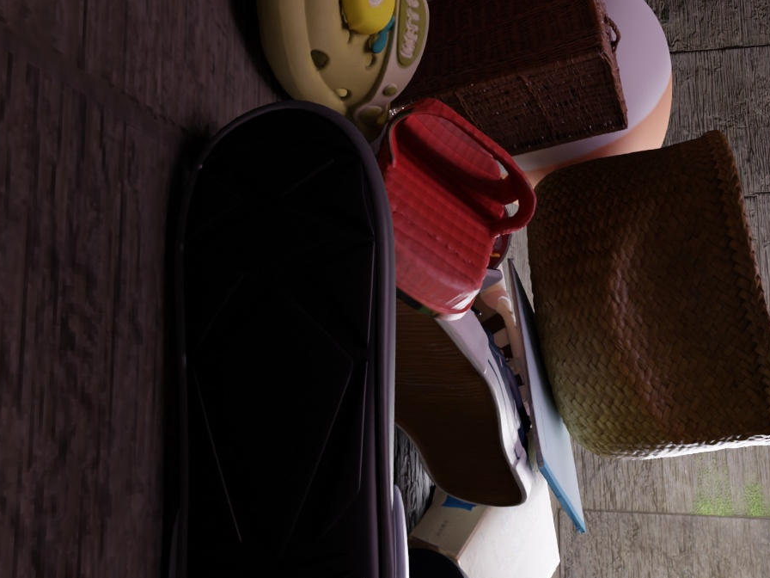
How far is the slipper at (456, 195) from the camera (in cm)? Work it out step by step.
Edge pixels: (438, 99), (438, 318)
Actual size parallel to the image plane ≈ 13.3 cm
Apparent size = 318 − 99 = 219 px
Focal length ≈ 790 px
Distance from the camera = focal length × actual size / apparent size = 790 × 13.3 / 219 = 48.0 cm
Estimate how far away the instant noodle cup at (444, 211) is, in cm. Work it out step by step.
Edge pixels: (391, 211), (528, 211)
Actual size parallel to the image plane ≈ 10.9 cm
Apparent size = 528 − 391 = 137 px
Distance from the camera = focal length × actual size / apparent size = 790 × 10.9 / 137 = 62.9 cm
